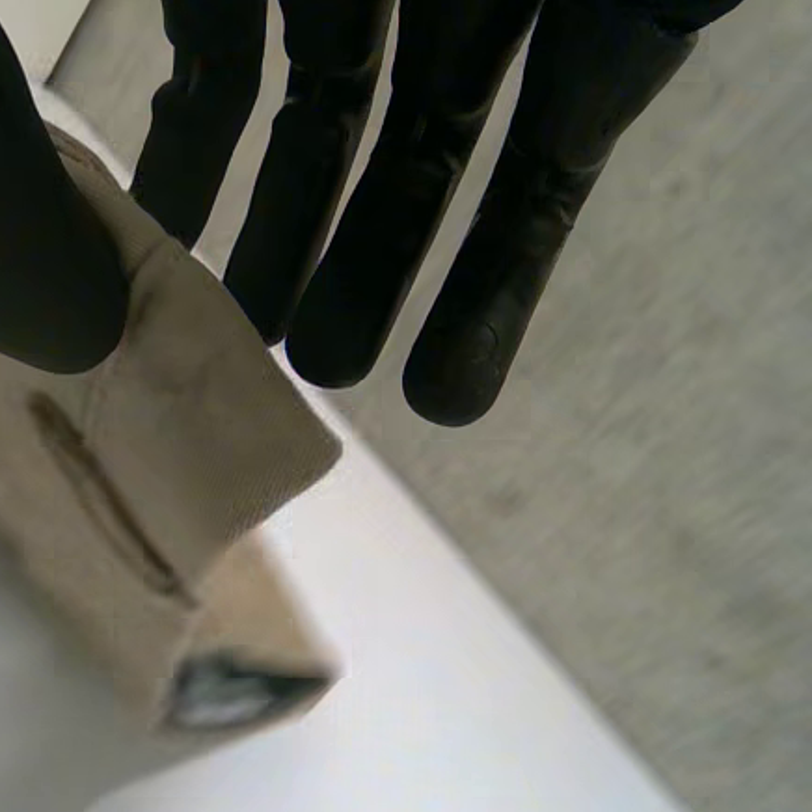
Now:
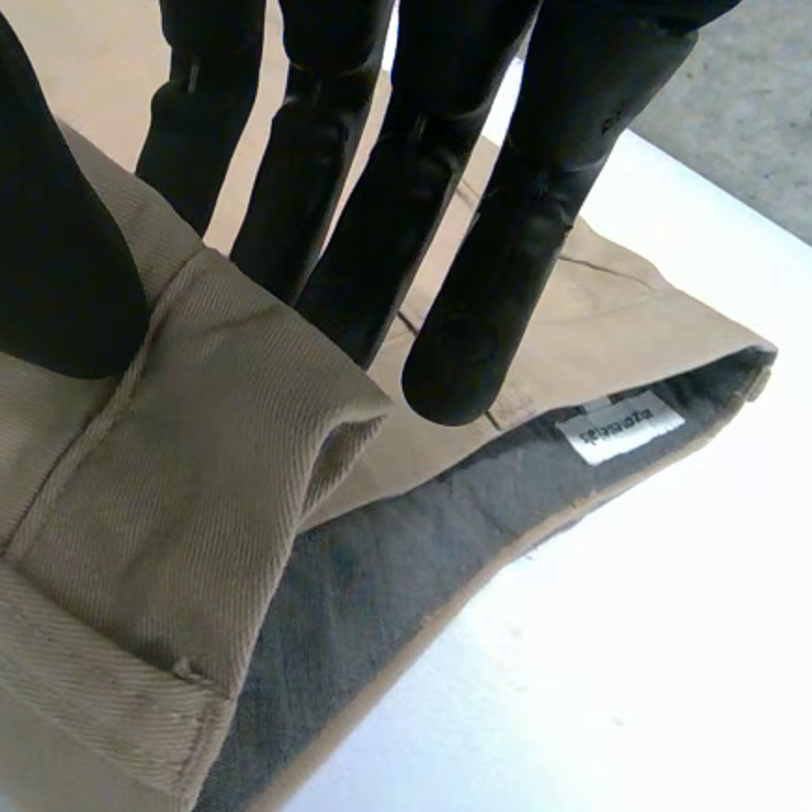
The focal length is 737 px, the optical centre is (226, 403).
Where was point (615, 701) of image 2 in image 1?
out of view
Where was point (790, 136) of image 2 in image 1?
[487, 502]
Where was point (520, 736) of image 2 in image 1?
out of view
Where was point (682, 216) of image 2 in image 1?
[383, 566]
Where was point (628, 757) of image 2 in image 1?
out of view
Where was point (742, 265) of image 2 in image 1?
[416, 625]
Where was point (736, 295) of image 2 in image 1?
[393, 664]
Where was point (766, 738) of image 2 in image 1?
out of view
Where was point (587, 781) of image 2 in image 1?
out of view
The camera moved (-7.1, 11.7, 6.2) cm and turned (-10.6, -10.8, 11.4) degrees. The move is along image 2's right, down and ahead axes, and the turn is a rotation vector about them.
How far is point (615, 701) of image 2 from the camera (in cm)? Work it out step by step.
In image 1: out of view, so can't triangulate
Estimated depth ≈ 16.7 cm
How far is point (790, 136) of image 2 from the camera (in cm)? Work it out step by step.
In image 1: (487, 502)
Lens distortion: too large to triangulate
Estimated depth ≈ 56.9 cm
